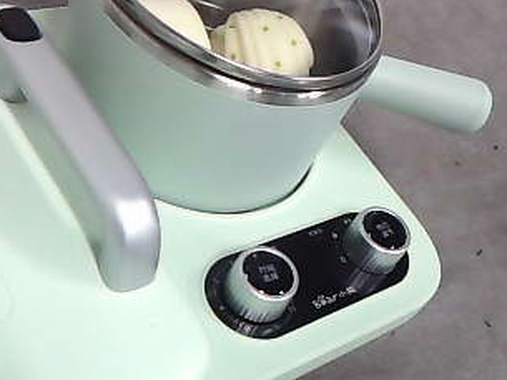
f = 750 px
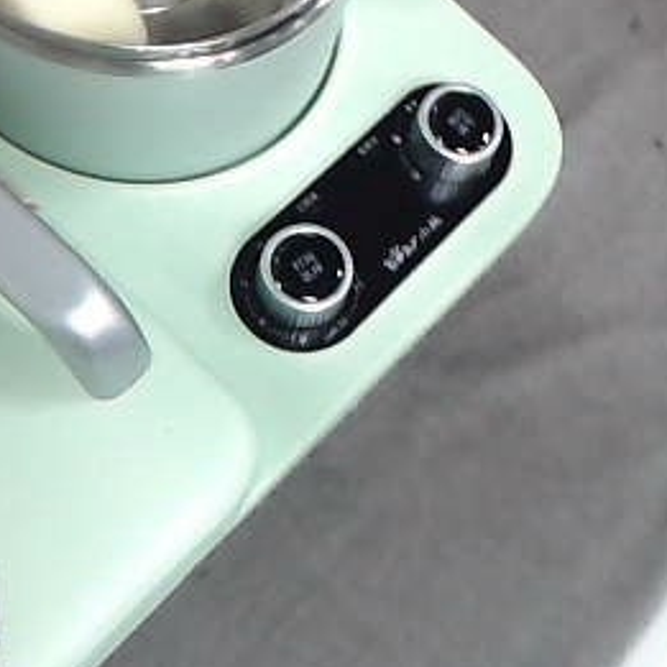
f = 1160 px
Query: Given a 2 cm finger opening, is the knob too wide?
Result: yes
